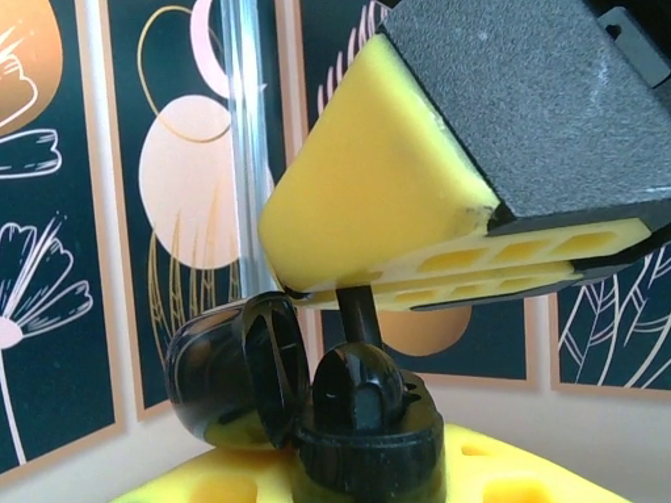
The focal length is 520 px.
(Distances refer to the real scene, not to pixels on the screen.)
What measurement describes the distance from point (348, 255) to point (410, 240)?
1.1 centimetres

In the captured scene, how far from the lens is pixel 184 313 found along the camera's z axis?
72.7cm

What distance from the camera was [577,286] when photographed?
0.64m

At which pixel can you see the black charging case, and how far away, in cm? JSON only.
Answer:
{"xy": [367, 469], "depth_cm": 5.9}

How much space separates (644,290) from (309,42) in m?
0.58

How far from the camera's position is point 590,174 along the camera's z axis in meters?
0.07

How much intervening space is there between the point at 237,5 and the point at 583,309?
67.0 centimetres

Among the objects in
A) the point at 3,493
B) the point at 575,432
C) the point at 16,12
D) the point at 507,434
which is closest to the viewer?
the point at 3,493

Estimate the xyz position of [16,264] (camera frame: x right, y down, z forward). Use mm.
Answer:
(-316, 13, 529)

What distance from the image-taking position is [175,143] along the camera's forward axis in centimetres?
72.1

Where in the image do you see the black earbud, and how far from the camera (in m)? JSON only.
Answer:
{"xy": [356, 397], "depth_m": 0.064}

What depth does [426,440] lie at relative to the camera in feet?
0.20

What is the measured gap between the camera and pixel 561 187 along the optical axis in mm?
70

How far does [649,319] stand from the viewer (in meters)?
0.60

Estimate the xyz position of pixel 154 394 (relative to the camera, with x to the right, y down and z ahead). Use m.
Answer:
(-0.231, 0.183, 0.672)

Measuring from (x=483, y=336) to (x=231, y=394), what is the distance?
677mm

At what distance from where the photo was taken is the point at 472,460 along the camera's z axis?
0.07 meters

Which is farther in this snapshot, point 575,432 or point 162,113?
point 162,113

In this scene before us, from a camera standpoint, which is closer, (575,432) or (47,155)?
(47,155)
